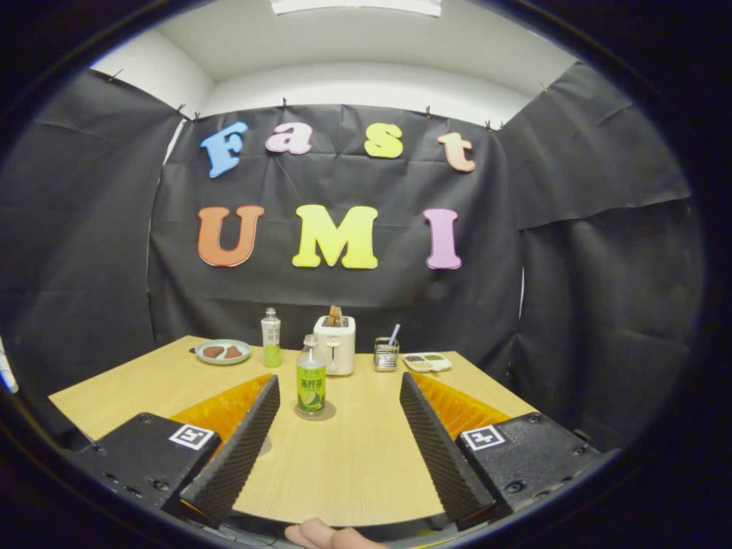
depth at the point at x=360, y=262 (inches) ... 39
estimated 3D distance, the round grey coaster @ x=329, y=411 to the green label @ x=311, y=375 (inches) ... 5
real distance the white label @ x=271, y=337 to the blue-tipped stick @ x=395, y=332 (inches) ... 16
